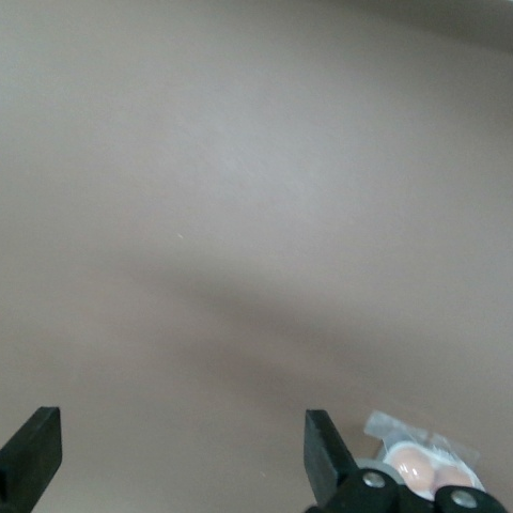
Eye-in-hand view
Query: Give the fingertip-relative position of the box @ (421, 466), gripper frame. (Unit: centimetres) Reply in plain English.
Result: It needs 23.7 centimetres right, 18.3 centimetres down and 26.3 centimetres forward.
